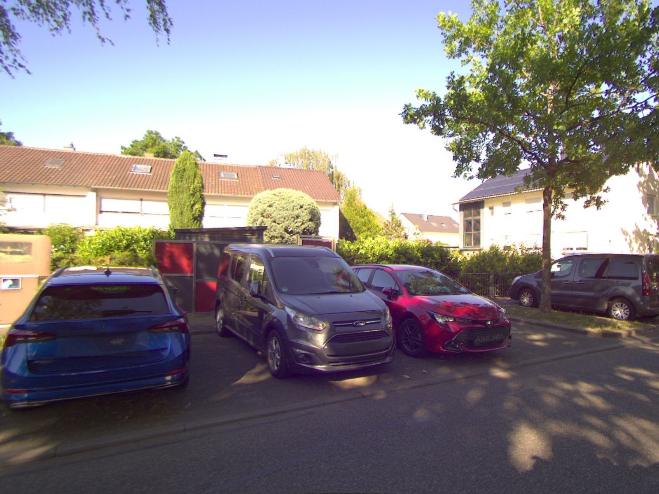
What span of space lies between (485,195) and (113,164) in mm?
26988

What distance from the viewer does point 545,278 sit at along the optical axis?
420 inches

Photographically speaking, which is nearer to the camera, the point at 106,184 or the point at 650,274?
the point at 650,274

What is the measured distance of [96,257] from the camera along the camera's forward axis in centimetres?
959

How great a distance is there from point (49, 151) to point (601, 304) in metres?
30.9

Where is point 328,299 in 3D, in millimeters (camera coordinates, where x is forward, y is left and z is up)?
(5510, 5, -685)

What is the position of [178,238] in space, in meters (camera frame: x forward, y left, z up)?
(10.28, 3.75, 0.19)

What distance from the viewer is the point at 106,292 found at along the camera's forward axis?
6512mm

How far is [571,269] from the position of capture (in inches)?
450

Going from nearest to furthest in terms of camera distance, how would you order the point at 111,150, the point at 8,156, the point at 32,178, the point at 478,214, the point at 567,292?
the point at 567,292, the point at 32,178, the point at 8,156, the point at 111,150, the point at 478,214

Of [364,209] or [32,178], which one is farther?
[364,209]

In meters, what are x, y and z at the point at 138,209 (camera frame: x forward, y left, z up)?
(25.52, 11.70, 2.22)

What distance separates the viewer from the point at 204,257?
10590 mm

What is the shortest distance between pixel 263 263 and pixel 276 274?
6.74 ft

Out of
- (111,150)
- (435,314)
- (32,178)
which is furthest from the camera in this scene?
(111,150)

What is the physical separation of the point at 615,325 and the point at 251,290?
316 inches

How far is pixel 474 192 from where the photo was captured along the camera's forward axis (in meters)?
33.8

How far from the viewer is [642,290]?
10103 millimetres

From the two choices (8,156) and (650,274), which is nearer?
(650,274)

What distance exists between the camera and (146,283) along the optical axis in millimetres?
4465

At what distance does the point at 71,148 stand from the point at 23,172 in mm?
4934

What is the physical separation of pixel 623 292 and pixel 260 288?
9625 mm

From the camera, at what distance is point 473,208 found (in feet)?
112
